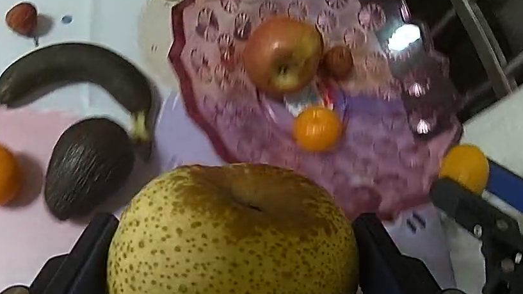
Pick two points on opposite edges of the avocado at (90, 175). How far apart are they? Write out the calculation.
Physical size ≈ 5.4 cm
Edges: (59, 137), (110, 198)
Size in the image = √((110 − 59)² + (198 − 137)²) = 80 px
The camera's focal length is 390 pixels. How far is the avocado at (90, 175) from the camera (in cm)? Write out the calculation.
Depth = focal length × physical size / size in the image = 390 × 5.4 / 80 = 26.3 cm
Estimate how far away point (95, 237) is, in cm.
9.7
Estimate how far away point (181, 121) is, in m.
0.329
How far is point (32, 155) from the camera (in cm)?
28.2
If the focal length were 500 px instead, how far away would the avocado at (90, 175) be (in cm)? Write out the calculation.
Depth = focal length × physical size / size in the image = 500 × 5.4 / 80 = 33.8 cm
